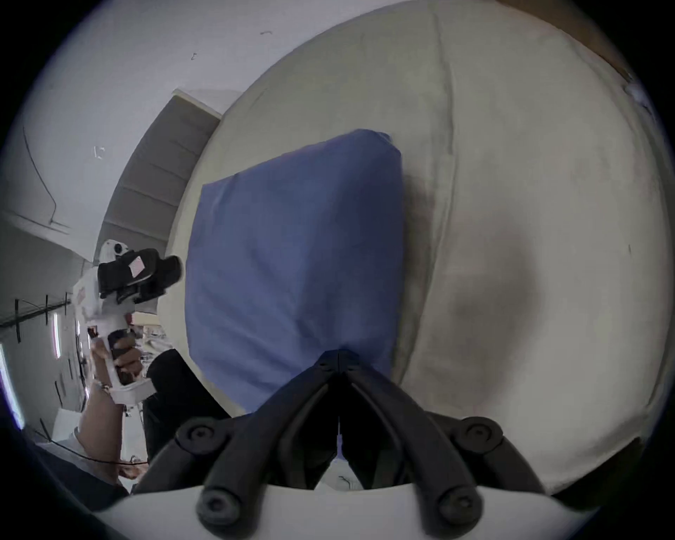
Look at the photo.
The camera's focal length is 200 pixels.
Which is closest to the camera between the spot at column 181, row 153 and the spot at column 283, row 180?
A) the spot at column 283, row 180
B) the spot at column 181, row 153
A
Distance of the spot at column 312, row 309 from the lens?
A) 10cm
B) 6cm
C) 4cm
A
Say how much deeper the spot at column 235, row 354 sits than the spot at column 386, row 219.
A) 2cm
B) 3cm
B
